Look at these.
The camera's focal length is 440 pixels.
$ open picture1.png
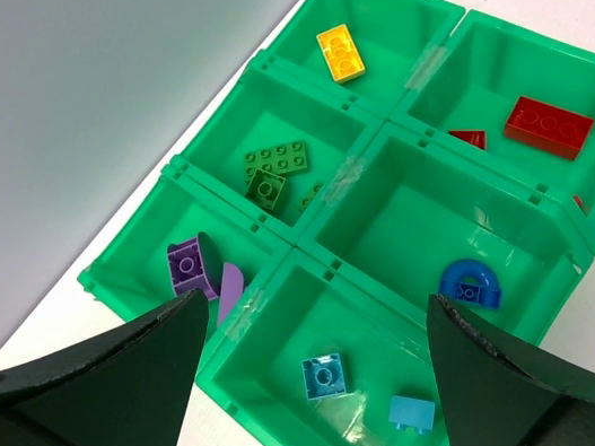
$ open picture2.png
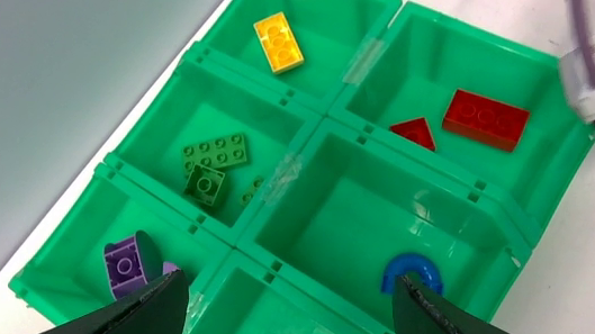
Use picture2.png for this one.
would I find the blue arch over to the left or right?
right

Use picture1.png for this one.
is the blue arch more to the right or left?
right

